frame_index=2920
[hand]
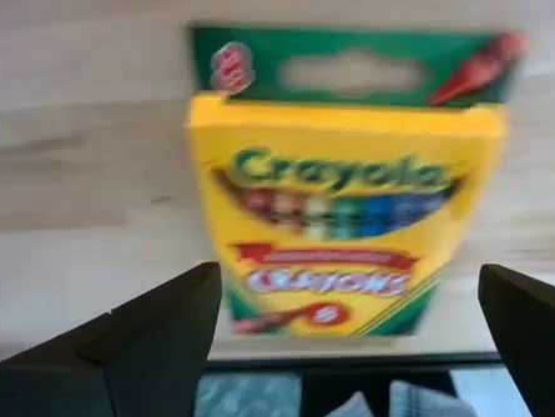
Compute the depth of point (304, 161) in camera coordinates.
approximately 9.2 cm
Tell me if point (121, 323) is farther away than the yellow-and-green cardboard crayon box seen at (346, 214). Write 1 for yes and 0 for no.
0
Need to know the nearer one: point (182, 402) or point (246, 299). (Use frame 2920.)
point (182, 402)
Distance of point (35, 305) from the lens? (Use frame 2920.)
approximately 17.0 cm
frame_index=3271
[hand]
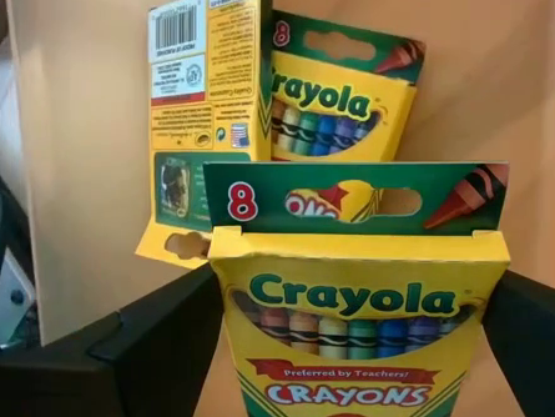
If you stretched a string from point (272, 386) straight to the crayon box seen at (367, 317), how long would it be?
approximately 3.7 cm
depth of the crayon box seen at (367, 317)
approximately 9.6 cm
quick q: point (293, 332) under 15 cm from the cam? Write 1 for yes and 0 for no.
1
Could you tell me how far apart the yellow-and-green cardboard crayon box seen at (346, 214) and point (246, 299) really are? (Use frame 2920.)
approximately 5.1 cm
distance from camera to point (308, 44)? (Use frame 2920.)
approximately 8.3 cm
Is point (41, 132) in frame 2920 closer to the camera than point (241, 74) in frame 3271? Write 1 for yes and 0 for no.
1
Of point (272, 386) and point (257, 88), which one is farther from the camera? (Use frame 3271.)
point (257, 88)
